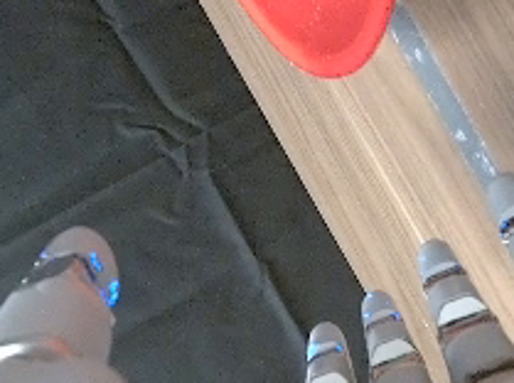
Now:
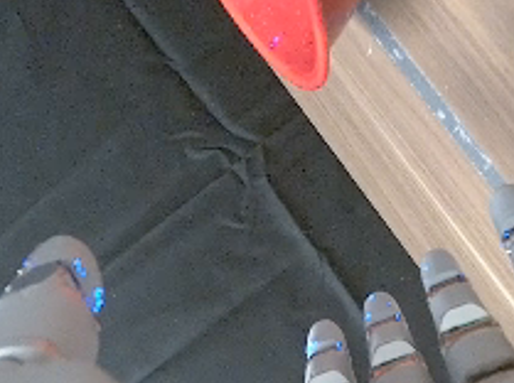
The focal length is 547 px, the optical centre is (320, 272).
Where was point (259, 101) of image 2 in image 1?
[207, 85]
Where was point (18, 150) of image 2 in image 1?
out of view
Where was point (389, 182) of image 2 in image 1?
[355, 199]
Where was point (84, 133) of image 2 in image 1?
out of view
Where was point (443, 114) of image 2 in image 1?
[464, 135]
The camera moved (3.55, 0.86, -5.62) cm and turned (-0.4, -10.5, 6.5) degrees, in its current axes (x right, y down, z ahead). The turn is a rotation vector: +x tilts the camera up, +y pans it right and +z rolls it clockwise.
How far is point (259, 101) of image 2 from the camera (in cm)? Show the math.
Same point in image 1: (207, 85)
Lens distortion: small, but non-square pixels can throw off triangulation
Depth ≈ 54.9 cm
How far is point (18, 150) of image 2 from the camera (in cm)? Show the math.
Same point in image 1: out of view, so can't triangulate
Depth ≈ 55.3 cm
